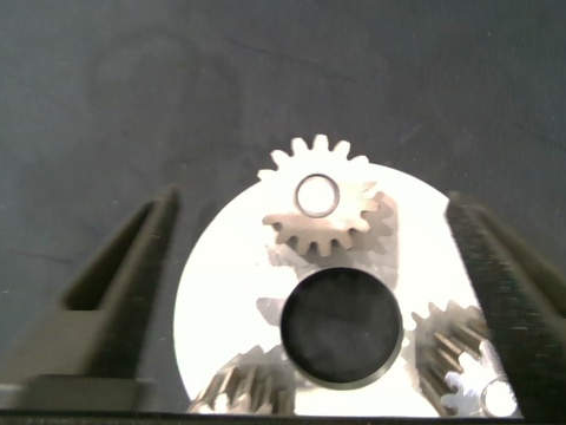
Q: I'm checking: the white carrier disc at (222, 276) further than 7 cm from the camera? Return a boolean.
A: true
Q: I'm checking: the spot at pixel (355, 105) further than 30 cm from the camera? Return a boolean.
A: false
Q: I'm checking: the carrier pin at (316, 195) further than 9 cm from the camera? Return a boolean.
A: true
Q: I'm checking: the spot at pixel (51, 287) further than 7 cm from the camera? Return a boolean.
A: true
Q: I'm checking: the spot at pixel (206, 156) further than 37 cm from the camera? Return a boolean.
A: false
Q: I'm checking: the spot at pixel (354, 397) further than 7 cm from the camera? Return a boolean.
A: true
